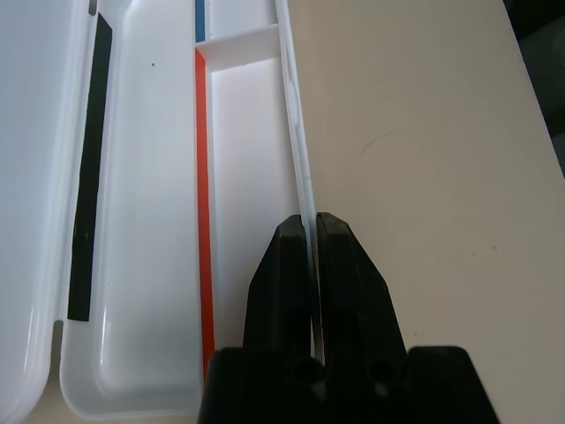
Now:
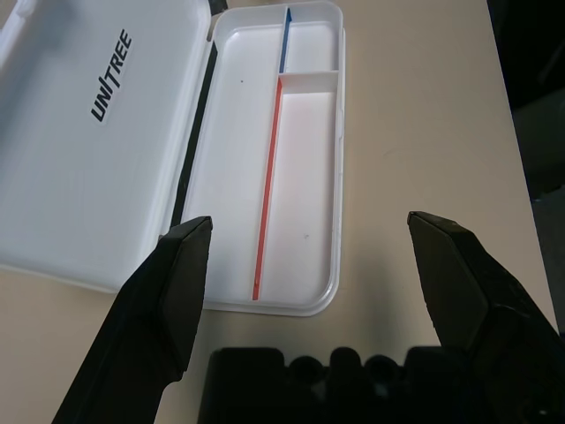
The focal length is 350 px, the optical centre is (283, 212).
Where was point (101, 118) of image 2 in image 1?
out of view
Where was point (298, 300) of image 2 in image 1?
hidden
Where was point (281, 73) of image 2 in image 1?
[200, 42]
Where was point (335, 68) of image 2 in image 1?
[274, 20]
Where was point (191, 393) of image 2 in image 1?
out of view
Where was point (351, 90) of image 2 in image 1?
[302, 50]
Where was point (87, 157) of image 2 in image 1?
out of view
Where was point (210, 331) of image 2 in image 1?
out of view
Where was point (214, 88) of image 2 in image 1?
[112, 80]
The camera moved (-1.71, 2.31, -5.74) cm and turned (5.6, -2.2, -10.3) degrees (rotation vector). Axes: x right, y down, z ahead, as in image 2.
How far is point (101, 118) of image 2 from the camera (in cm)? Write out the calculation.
In image 1: out of view, so can't triangulate
Depth by eye ≈ 15.5 cm
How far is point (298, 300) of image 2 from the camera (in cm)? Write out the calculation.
In image 1: hidden, so can't triangulate
Depth by eye ≈ 17.1 cm
